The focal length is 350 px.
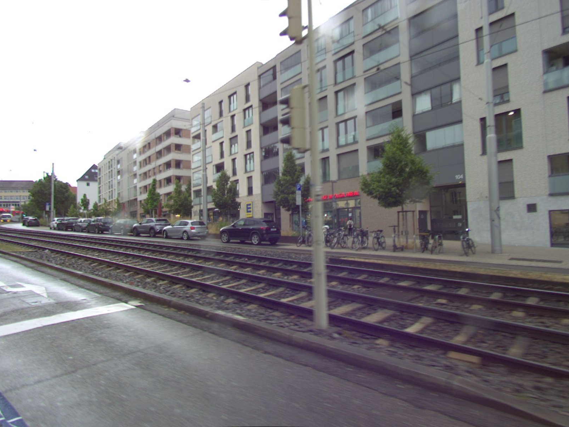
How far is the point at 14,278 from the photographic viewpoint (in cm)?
759

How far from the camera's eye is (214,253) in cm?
1258

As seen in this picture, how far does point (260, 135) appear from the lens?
138 feet

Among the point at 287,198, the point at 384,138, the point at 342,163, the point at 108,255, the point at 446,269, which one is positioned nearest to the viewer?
the point at 446,269

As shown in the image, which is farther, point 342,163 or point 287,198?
point 342,163

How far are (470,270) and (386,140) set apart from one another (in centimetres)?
1093

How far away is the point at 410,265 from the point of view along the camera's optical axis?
10.2m

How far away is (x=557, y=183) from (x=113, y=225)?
1300 inches

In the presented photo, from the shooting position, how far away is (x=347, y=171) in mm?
31809

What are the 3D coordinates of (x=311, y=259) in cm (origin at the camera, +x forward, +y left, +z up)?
(1160, -87, -144)

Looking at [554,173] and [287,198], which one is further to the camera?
[287,198]

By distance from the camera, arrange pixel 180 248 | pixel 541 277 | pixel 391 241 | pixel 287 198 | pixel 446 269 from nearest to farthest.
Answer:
pixel 541 277
pixel 446 269
pixel 180 248
pixel 391 241
pixel 287 198

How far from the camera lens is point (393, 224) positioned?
92.4 ft

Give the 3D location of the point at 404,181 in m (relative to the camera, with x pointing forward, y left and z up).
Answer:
(18.95, -6.29, 1.65)

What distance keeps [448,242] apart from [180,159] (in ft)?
179

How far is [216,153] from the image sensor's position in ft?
164

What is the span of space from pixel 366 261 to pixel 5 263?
1061 cm

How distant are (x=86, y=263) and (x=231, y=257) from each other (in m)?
4.40

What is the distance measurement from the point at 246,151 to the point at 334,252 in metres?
34.5

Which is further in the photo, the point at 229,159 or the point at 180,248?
the point at 229,159

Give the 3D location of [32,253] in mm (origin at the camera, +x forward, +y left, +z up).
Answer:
(11889, 8745, -1334)

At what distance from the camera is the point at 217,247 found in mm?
15008

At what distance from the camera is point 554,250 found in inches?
580
